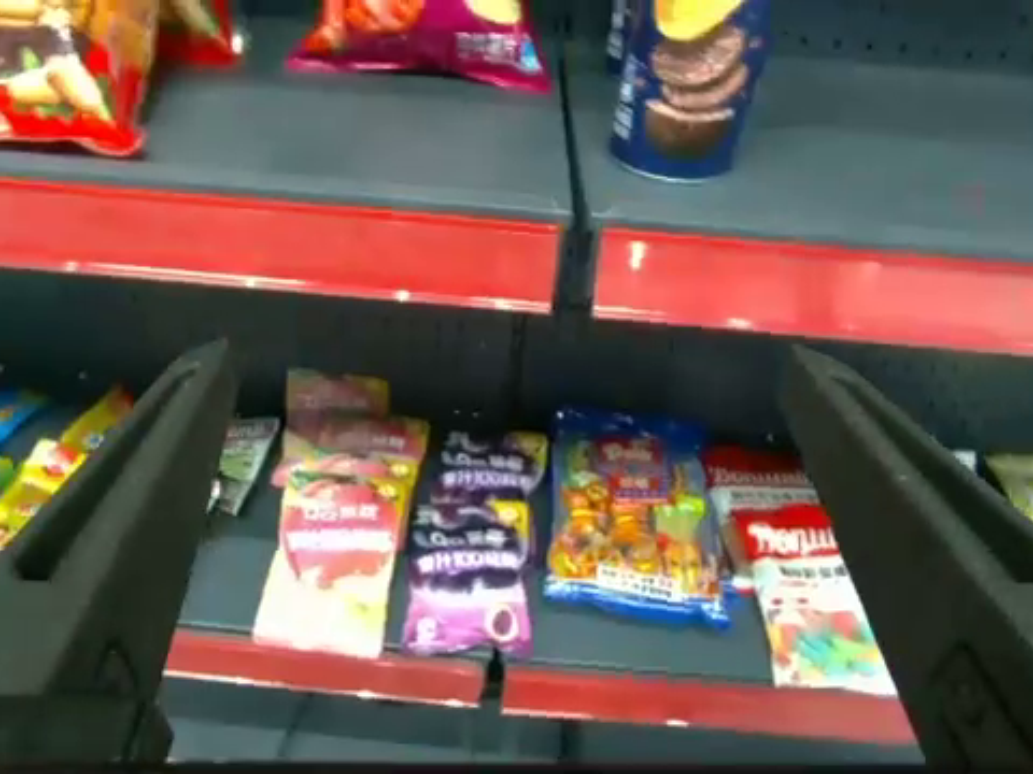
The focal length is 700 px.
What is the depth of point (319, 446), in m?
0.732
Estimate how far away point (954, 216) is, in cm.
32.5
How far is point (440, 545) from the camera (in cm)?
65.7
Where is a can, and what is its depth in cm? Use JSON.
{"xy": [698, 39], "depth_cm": 30.8}
